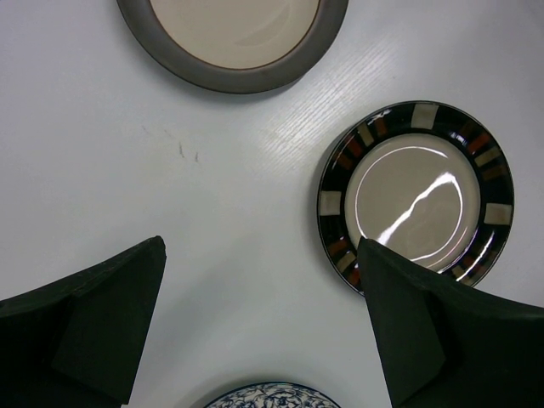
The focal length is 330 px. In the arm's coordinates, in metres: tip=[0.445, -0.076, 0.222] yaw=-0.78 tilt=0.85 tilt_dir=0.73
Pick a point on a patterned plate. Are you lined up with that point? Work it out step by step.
Patterned plate: at (440, 146)
Where the gripper would land if lowered straight down: (254, 217)
Gap right in the image ≈ 0.204 m
Gap up in the image ≈ 0.075 m
Image right, in the arm's axes = (cos(yaw), sin(yaw)) = (cos(-0.78), sin(-0.78)) = (0.711, -0.703)
Image up, in the arm's axes = (-sin(yaw), cos(yaw)) = (0.703, 0.711)
Move = gap right × image right + gap up × image up = 0.204 × (0.711, -0.703) + 0.075 × (0.703, 0.711) = (0.198, -0.090) m
Goal = tip + move = (0.445, -0.076) + (0.198, -0.090) = (0.643, -0.166) m
Distance to move = √(0.198² + (-0.090)²) = 0.217 m
Lined up (within 0.02 m)? 0.217 ≥ 0.02, so no
